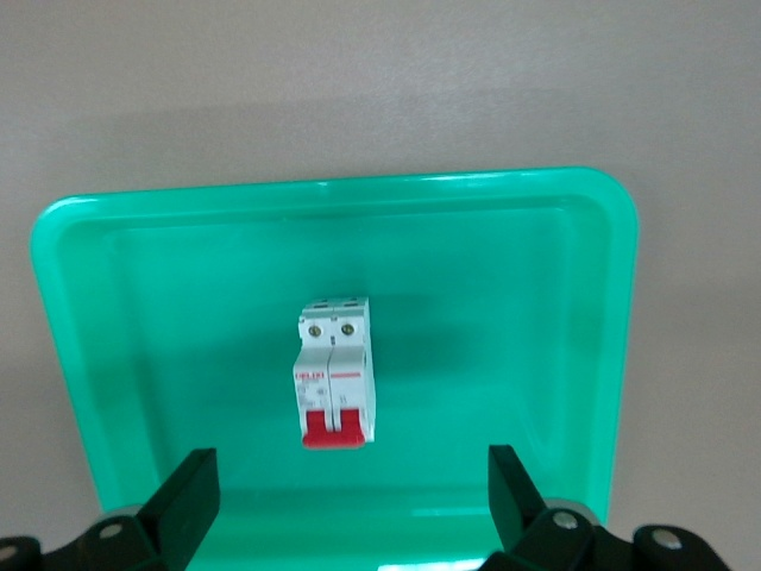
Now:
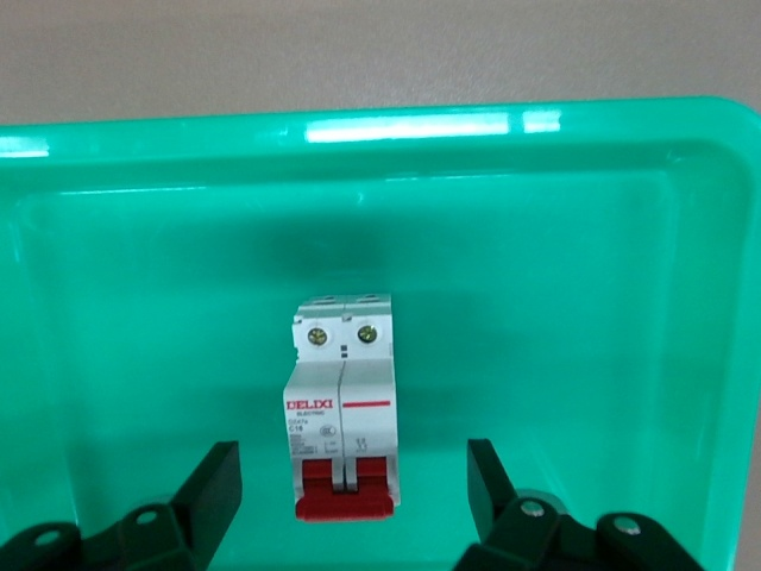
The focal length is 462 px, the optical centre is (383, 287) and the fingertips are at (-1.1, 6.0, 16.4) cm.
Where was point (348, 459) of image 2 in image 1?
[334, 410]
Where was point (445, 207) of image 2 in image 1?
[406, 236]
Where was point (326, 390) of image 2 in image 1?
[320, 366]
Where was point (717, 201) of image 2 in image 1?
[593, 233]
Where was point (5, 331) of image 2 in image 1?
[100, 321]
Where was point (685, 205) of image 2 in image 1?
[576, 232]
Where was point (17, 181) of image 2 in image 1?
[103, 224]
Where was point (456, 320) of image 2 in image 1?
[415, 313]
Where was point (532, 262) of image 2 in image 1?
[469, 273]
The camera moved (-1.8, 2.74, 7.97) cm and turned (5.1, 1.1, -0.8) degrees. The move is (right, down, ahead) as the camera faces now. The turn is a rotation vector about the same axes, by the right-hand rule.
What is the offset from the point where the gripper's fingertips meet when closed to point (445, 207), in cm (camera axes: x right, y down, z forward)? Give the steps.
In image 1: (406, 236)
Lens distortion: small
Without the rotation = (406, 236) rotated by (-5.1, -1.1, 0.8) degrees = (397, 278)
Parallax in y = 278 - 207 = 71 px
Pixels from centre = 278 - 287 = -9 px
Depth = (focal length × move down - pixels from centre × move ahead) / parallax = (462 × 2.74 - (-9) × 7.97) / 71 = (1265.88 - (-71.73)) / 71 = 1337.61 / 71 = 18.8 cm
Right of the camera = (x - centre x) × depth / focal length = (445 - 383) × 18.8 / 462 = 2.5 cm
Down from the camera = (y - centre y) × depth / focal length = (207 - 287) × 18.8 / 462 = -3.3 cm
Offset = (right, down, depth) - fingertips = (2.5, -3.3, 18.8) - (-1.1, 6.0, 16.4) = (3.6, -9.3, 2.4) cm
Would closing now pinch that exact spot? no
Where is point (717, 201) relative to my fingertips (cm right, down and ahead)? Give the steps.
In image 1: (593, 233)
Lens distortion: small
Without the rotation = (593, 233) rotated by (-5.1, -1.1, 0.8) degrees = (582, 277)
Parallax in x = 582 - 717 = -135 px
Pixels from centre = 582 - 383 = 199 px
Depth = (focal length × move right - pixels from centre × move ahead) / parallax = (462 × (-1.8) - 199 × 7.97) / (-135) = (-831.6 - 1586.03) / (-135) = -2417.63 / (-135) = 17.9 cm
Right of the camera ≈ 13.1 cm
Down from the camera ≈ -3.4 cm
Offset = (right, down, depth) - fingertips = (13.1, -3.4, 17.9) - (-1.1, 6.0, 16.4) = (14.2, -9.4, 1.5) cm
Would closing now pinch that exact spot? no
